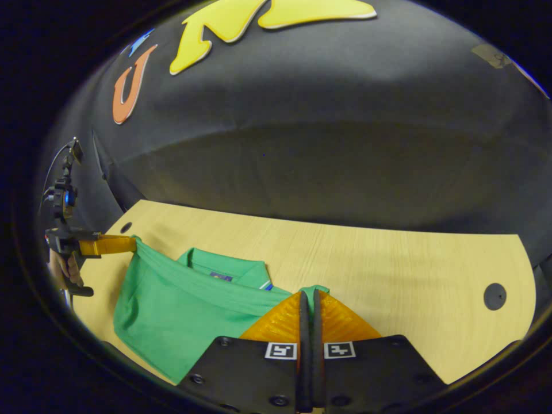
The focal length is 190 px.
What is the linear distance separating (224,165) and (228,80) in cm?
15.6

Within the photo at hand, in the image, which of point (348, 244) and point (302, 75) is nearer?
point (302, 75)

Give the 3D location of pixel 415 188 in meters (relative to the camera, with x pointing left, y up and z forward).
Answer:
(-0.180, 0.030, 0.189)

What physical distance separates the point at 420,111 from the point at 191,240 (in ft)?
1.369

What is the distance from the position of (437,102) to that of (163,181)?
1.815 feet

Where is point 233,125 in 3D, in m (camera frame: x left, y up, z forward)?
(0.064, 0.130, 0.233)

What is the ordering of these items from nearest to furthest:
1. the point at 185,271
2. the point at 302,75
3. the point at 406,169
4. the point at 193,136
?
the point at 302,75 → the point at 406,169 → the point at 185,271 → the point at 193,136

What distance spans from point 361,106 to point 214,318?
1.052ft

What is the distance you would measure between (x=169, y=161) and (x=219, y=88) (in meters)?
0.221

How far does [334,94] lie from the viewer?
15.7cm

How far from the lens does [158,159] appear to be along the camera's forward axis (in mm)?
355

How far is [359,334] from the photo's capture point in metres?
0.067

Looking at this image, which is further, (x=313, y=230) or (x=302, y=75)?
(x=313, y=230)

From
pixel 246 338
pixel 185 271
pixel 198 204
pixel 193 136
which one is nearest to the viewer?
pixel 246 338

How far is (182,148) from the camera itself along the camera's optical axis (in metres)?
0.303

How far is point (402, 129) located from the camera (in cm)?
15.0

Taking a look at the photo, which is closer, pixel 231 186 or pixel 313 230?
pixel 313 230

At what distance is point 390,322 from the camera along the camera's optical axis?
128mm

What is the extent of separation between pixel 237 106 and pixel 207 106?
0.192 ft

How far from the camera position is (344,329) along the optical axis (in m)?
0.075

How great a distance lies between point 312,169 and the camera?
0.781ft

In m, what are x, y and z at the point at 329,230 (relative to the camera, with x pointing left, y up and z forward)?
(-0.081, -0.041, 0.273)

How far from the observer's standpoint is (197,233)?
0.337m
